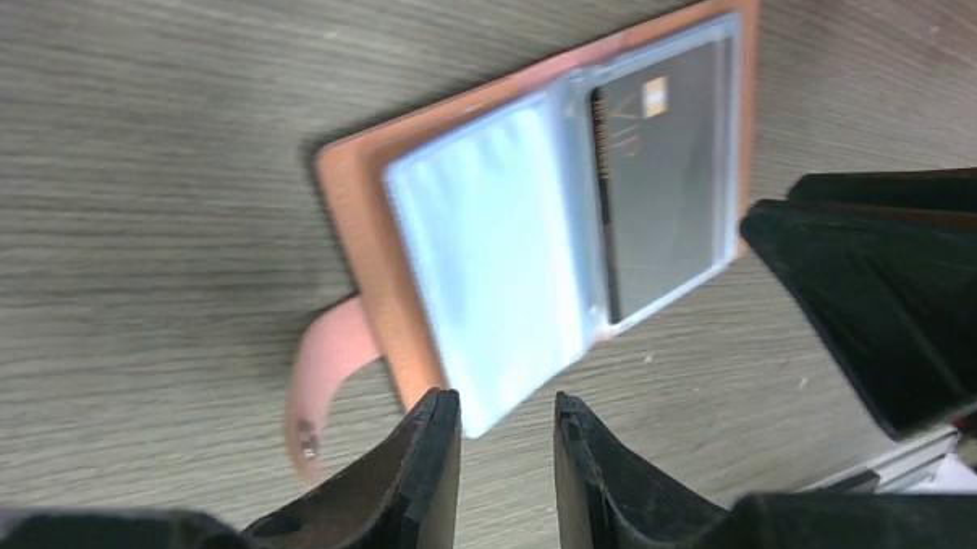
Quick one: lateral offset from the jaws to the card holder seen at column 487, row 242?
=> 0.5cm left
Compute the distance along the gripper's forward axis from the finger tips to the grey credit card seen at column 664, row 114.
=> ~9.8cm
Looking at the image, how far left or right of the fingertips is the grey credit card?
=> 5.0cm right
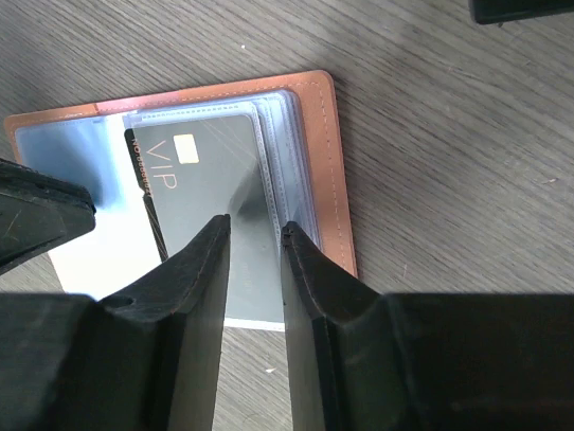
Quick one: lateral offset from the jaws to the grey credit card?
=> 2.1cm left
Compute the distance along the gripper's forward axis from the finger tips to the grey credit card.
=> ~1.9cm
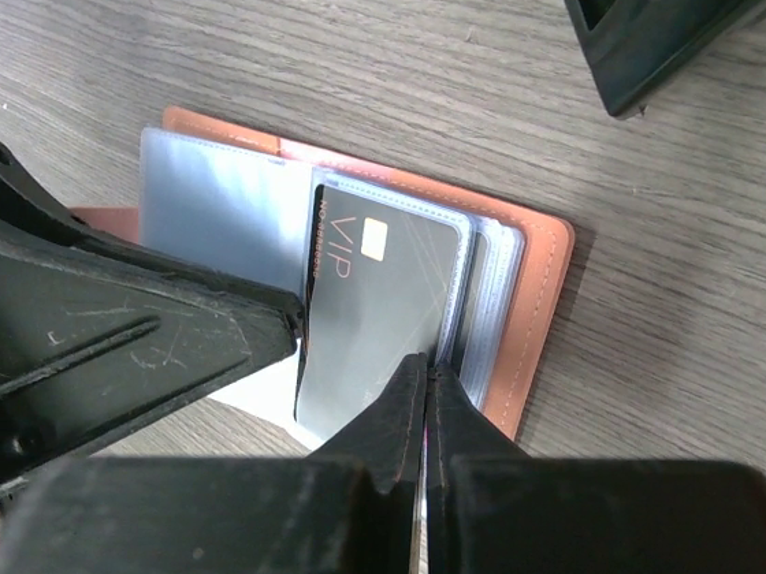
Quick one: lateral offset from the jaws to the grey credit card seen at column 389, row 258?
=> 1.1cm left
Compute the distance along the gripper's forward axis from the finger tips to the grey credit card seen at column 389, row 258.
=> ~2.7cm
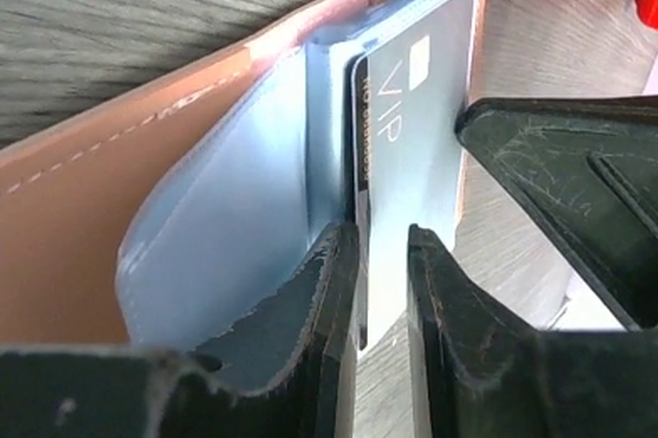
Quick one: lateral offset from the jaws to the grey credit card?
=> 0.7cm right
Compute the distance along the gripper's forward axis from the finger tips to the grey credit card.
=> ~2.9cm
